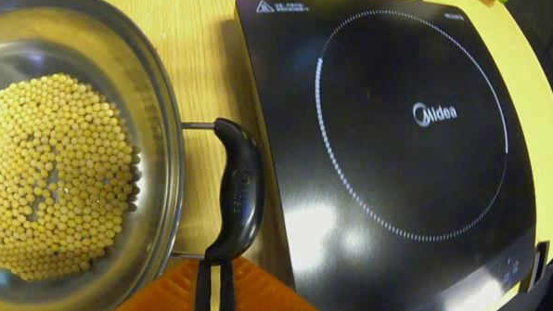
Question: How far from the camera would you say the black induction cooktop at column 388, row 145 is?
A. 3 centimeters
B. 5 centimeters
C. 18 centimeters
D. 9 centimeters
Answer: C.

Question: Next, the distance between the black induction cooktop at column 388, row 145 and the spot at pixel column 35, row 107.
A. 25 centimeters
B. 6 centimeters
C. 12 centimeters
D. 54 centimeters
Answer: A.

Question: Distance from the spot at pixel column 4, row 54 to the spot at pixel column 404, row 143?
A. 59 centimeters
B. 31 centimeters
Answer: B.

Question: How far off is the spot at pixel column 417, row 298 from whoever took this picture?
A. 34 centimeters
B. 70 centimeters
C. 16 centimeters
Answer: C.

Question: Estimate, in the real 3D scene, the distance from the spot at pixel column 29, row 151 to the spot at pixel column 273, row 132.
A. 4 centimeters
B. 6 centimeters
C. 18 centimeters
D. 11 centimeters
Answer: C.

